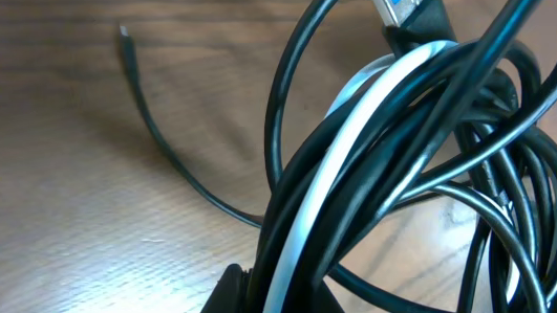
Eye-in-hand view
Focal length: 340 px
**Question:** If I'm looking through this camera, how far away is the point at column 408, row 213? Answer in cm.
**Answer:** 31.8 cm

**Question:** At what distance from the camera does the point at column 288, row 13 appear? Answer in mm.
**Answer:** 271 mm

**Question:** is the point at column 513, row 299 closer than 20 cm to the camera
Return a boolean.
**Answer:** True

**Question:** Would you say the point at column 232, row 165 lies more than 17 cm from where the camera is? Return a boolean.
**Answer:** True

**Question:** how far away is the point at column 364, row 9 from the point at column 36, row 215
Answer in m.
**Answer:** 0.297 m

